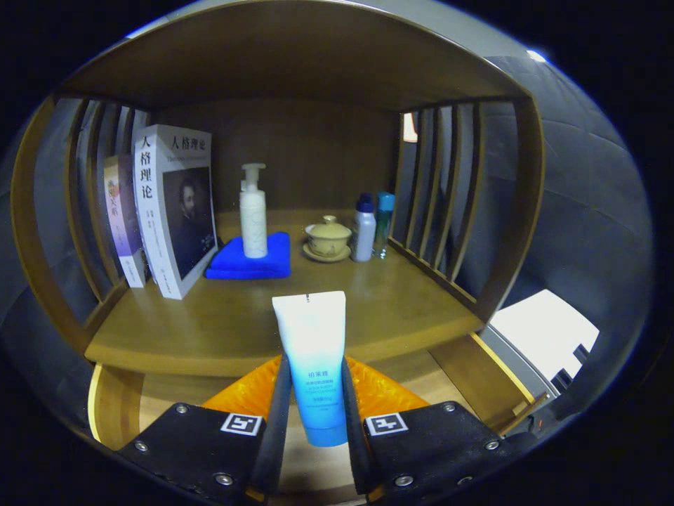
Prompt: i need the depth for pixel (425, 386)
A. 0.46 m B. 1.21 m C. 0.29 m D. 0.75 m
Response: C. 0.29 m

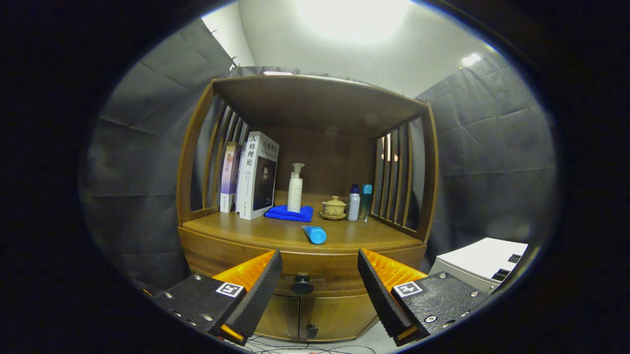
Prompt: i need the depth for pixel (284, 206)
A. 0.57 m B. 0.29 m
Response: A. 0.57 m

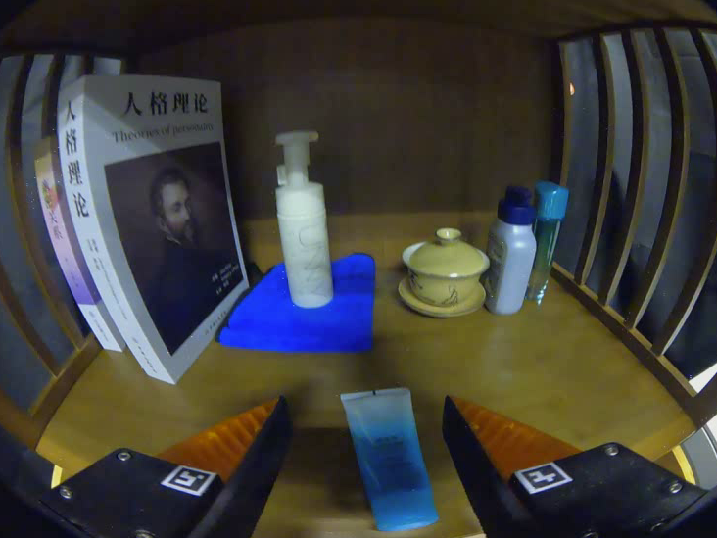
Prompt: i need the depth for pixel (476, 275)
A. 0.49 m B. 0.27 m
Response: B. 0.27 m

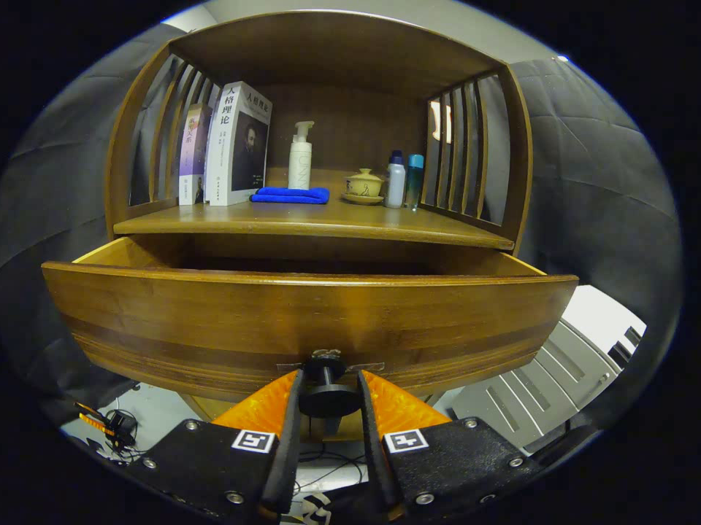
Prompt: i need the depth for the blue bottle at (415, 179)
A. 0.48 m B. 2.12 m C. 1.01 m
Response: A. 0.48 m

